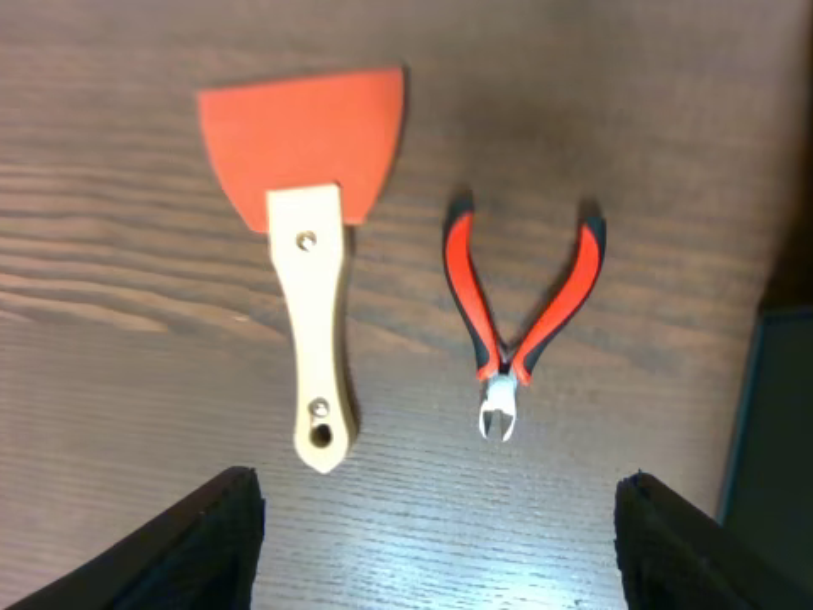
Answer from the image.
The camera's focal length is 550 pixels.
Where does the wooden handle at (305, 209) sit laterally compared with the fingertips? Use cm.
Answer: left 6.2 cm
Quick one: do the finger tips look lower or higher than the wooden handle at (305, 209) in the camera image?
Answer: lower
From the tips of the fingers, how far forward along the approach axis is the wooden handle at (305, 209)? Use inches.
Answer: about 6.9 in
